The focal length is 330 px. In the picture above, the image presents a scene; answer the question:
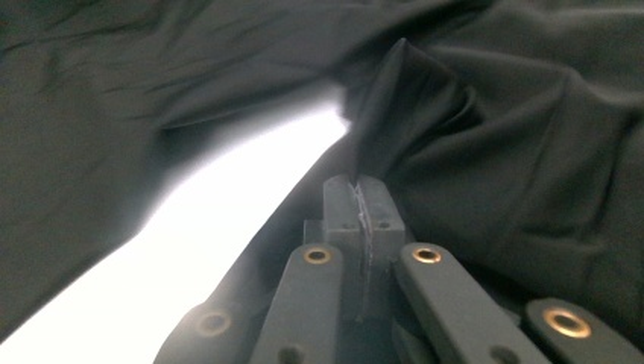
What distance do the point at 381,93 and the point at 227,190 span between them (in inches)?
2.77

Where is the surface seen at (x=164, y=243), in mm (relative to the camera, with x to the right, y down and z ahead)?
(-58, 23, 123)

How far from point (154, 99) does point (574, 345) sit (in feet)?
0.535

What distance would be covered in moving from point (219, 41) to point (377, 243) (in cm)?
13.8

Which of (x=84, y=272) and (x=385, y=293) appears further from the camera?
(x=84, y=272)

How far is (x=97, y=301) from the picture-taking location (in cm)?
11.5

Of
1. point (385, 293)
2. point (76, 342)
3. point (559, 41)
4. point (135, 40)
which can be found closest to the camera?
point (385, 293)

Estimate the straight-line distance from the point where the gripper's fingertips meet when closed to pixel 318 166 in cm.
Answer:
1.7

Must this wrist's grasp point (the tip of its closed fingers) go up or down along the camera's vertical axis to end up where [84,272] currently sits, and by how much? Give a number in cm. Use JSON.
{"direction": "down", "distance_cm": 2.5}

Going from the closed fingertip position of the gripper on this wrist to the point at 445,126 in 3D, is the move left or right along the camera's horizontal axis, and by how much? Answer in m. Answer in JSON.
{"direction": "right", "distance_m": 0.036}

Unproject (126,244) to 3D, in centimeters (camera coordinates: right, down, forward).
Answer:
(-7.3, 2.3, 12.4)

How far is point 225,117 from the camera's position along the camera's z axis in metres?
0.136

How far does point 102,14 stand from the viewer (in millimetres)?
187

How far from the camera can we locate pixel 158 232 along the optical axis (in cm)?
12.5

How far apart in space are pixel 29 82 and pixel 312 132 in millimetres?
157

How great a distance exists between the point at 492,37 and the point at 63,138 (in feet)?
0.648

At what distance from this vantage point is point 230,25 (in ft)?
0.553

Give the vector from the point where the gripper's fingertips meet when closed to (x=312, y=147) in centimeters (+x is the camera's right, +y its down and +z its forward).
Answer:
(-1.2, -2.1, 0.7)

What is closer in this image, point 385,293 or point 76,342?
point 385,293

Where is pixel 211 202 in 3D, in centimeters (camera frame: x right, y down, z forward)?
(-4.2, 0.8, 12.8)

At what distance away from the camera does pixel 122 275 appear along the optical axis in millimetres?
119

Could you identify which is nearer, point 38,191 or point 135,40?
point 38,191

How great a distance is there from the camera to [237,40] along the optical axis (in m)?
0.163

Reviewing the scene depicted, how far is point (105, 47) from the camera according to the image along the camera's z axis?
17.5 centimetres

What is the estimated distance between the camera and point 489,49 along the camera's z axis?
139 millimetres

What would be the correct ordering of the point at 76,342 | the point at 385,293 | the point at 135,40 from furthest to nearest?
1. the point at 135,40
2. the point at 76,342
3. the point at 385,293

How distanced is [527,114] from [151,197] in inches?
5.71
